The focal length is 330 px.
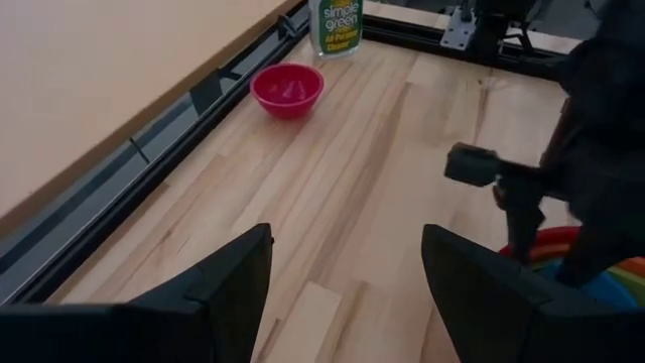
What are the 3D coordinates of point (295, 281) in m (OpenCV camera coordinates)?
(-0.033, 0.112, 0.375)

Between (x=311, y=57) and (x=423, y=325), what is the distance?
0.546m

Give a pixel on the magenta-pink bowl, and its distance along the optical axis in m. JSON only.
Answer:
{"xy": [287, 90], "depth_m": 0.568}

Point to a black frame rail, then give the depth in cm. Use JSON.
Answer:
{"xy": [151, 165], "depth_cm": 46.8}

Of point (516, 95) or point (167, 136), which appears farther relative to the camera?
point (516, 95)

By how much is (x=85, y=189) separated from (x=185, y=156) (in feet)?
0.469

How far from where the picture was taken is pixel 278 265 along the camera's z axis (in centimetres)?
38.7

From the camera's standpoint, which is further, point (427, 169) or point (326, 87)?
point (326, 87)

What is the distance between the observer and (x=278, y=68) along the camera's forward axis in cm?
56.1

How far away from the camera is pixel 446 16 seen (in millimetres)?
773

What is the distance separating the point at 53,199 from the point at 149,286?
0.196 meters

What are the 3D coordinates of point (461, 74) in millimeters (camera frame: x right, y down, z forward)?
(269, -218, 641)

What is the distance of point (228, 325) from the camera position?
6.7 centimetres

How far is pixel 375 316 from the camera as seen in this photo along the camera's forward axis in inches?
13.80

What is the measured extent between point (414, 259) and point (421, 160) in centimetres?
16.7

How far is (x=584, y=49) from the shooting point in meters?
0.208

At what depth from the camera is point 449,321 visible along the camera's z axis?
0.089 meters

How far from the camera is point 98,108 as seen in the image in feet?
1.676

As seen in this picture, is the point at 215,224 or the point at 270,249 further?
the point at 215,224
